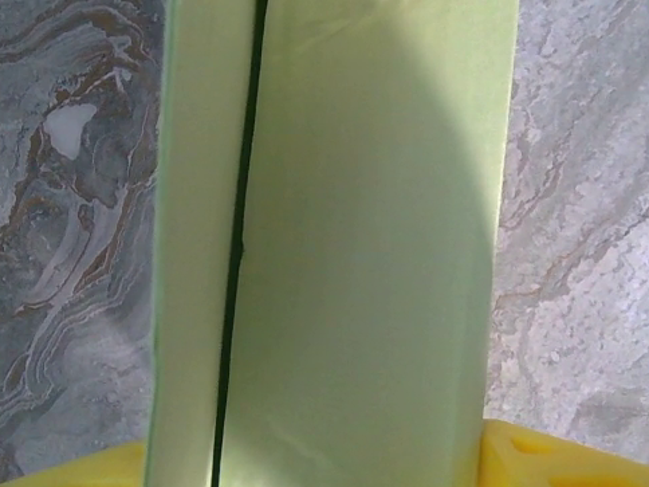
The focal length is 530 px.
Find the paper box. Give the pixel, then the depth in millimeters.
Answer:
(351, 267), 74 millimeters

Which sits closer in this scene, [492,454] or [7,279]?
[492,454]

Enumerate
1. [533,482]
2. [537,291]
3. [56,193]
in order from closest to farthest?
[533,482], [537,291], [56,193]

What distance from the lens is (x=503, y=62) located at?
2.84 inches

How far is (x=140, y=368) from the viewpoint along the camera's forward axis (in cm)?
19.1

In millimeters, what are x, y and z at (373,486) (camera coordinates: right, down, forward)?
(7, 34, 73)

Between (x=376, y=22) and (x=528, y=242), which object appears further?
(x=528, y=242)

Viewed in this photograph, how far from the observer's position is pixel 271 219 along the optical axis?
75mm

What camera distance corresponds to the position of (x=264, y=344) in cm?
7.4

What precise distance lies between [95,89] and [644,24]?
0.624 feet

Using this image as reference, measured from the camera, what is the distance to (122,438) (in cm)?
19.2

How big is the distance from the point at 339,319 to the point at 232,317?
0.01 metres

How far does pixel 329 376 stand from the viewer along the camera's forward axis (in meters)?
0.07

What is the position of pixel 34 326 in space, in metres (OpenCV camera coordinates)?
(-0.109, 0.031, 0.197)

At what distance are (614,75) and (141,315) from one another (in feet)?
0.59

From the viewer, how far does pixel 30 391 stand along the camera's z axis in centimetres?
19.7

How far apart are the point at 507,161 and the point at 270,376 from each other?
0.13 m

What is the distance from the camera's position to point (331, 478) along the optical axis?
73 millimetres
